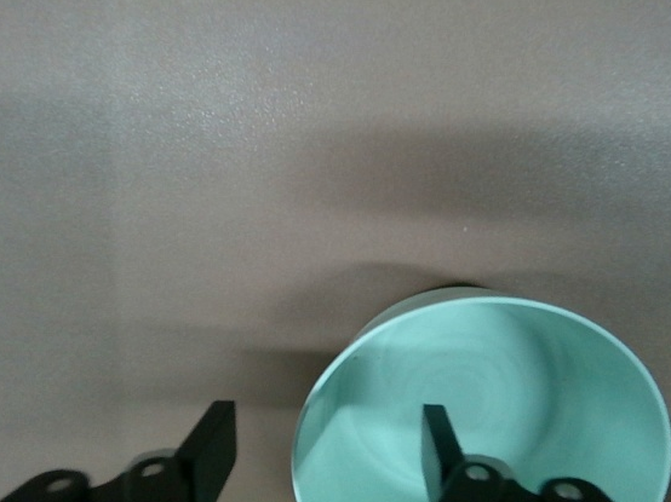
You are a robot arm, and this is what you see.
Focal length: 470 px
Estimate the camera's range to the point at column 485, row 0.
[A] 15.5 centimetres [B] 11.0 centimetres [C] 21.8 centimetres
[A]
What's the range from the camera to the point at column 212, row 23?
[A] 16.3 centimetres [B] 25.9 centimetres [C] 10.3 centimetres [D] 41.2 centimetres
[A]
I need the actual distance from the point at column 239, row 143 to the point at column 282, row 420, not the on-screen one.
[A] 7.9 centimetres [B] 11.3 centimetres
[B]
